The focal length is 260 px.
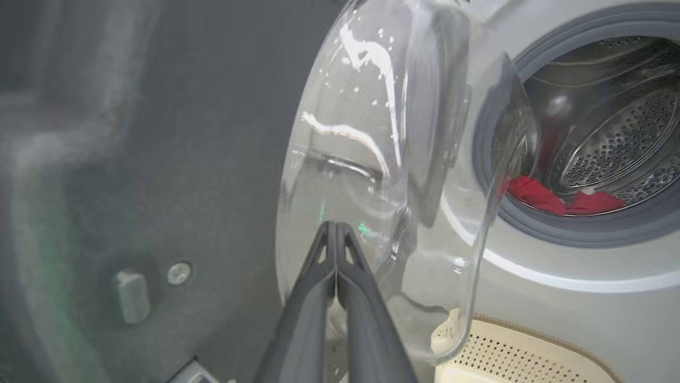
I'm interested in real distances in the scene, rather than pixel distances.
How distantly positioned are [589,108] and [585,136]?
0.066 metres

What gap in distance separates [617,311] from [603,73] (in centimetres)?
43.5

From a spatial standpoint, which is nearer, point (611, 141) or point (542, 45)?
point (542, 45)

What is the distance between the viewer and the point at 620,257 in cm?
37.0

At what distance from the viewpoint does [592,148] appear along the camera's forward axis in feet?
1.849

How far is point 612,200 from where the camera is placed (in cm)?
39.4

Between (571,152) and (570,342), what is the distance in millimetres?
403

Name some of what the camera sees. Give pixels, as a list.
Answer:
- glass bowl (382, 159)

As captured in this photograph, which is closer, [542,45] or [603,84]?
[542,45]

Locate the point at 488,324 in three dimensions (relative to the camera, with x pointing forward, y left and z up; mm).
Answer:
(452, -262, -243)

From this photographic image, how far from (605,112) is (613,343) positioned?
1.463 feet

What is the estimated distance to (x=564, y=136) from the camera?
58.5 cm

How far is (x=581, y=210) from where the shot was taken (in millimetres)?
417

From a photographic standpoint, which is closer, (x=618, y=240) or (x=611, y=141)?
(x=618, y=240)

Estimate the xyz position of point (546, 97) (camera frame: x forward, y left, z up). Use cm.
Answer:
(56.7, -46.1, 19.9)

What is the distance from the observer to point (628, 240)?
35.5 centimetres

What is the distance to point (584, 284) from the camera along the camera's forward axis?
402mm

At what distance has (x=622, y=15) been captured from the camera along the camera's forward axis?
0.885 feet
